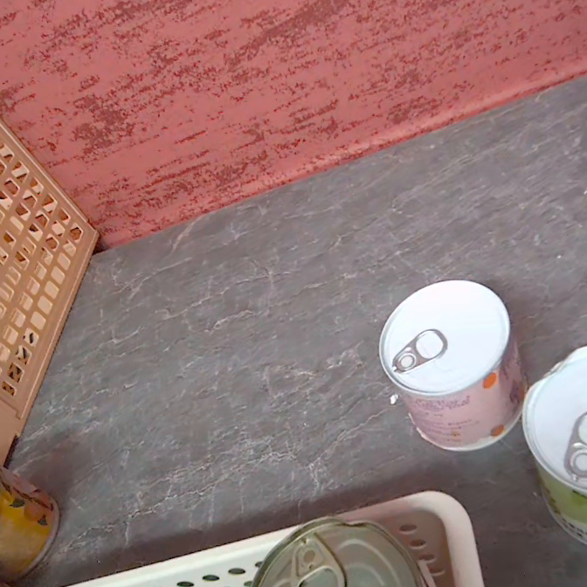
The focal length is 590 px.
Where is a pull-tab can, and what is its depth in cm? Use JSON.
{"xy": [447, 343], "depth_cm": 33.3}
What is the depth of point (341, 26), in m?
0.531
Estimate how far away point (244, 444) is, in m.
0.429
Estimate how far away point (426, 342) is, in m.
0.340
